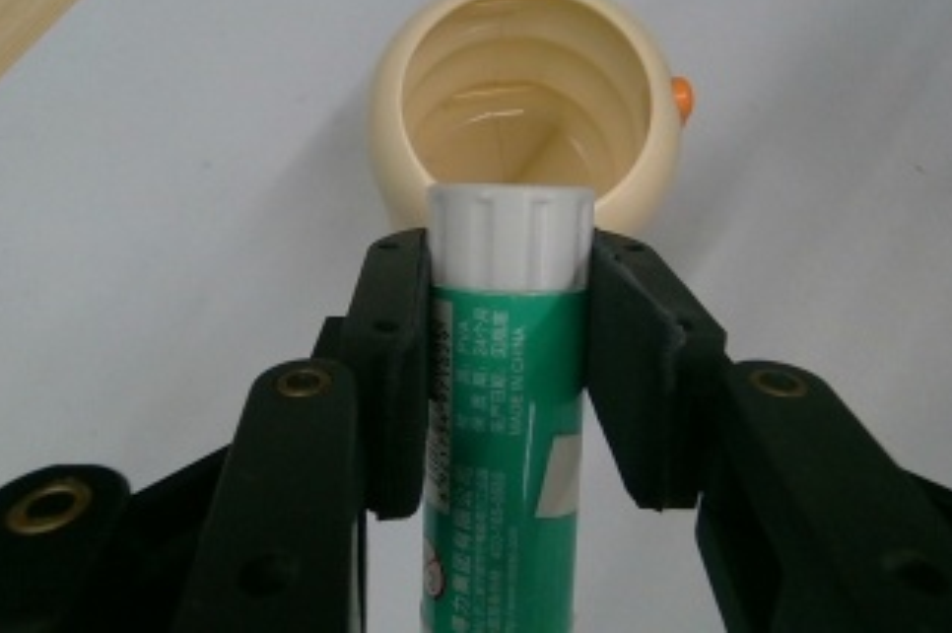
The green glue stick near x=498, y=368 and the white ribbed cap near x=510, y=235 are 1.9 centimeters apart.
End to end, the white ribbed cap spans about 2.4 centimeters.
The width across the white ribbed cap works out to 1.5 centimeters.
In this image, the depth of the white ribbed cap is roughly 9.2 centimeters.
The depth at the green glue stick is 9.1 centimeters.
